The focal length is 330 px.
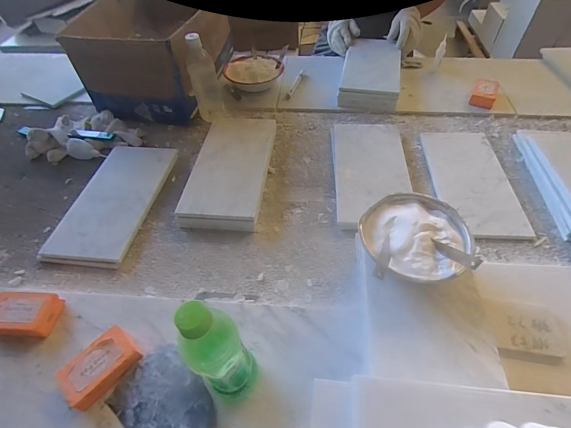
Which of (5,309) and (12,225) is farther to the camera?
(12,225)

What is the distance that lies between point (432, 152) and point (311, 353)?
1.721 ft

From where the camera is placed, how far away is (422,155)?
733mm

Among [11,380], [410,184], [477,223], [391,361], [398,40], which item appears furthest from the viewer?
[398,40]

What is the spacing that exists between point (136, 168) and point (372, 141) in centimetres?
51.3

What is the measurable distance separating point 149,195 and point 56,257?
18.9 cm

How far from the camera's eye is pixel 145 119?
2.673 ft

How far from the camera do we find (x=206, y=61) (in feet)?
2.427

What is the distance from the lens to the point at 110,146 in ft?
2.501

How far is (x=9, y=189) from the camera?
68.9 centimetres

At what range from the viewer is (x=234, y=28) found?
1.575 m

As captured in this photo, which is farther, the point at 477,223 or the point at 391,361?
the point at 477,223

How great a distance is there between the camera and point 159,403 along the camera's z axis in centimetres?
41.9

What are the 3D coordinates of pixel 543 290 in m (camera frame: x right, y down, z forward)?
(0.405, 0.120, 0.501)

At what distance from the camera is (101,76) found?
0.798 meters

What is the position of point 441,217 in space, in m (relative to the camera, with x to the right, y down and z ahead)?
(0.224, 0.005, 0.462)

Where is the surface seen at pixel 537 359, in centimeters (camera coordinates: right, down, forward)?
(34.7, 20.0, 43.9)

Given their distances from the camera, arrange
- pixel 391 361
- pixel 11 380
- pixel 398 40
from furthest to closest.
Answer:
pixel 398 40, pixel 11 380, pixel 391 361

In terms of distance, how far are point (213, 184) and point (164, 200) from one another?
118mm

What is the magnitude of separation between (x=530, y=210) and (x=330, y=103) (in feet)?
1.693

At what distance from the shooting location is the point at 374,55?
0.918 metres

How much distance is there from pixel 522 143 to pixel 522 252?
29.9 cm

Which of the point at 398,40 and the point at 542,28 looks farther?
the point at 542,28
